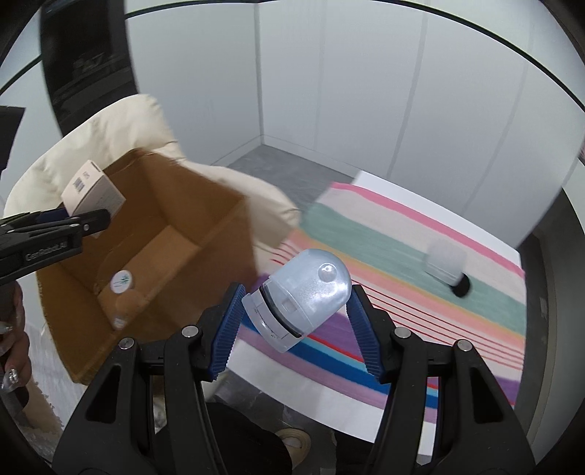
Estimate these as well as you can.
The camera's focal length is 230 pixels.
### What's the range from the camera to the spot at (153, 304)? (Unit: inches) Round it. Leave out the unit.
6

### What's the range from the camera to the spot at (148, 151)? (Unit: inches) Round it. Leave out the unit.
13

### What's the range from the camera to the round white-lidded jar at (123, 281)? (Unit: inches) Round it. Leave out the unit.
15

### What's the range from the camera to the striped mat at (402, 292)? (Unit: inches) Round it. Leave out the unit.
14

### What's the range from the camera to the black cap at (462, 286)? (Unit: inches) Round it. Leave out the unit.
13

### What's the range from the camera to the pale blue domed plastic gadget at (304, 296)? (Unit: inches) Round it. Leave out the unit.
4

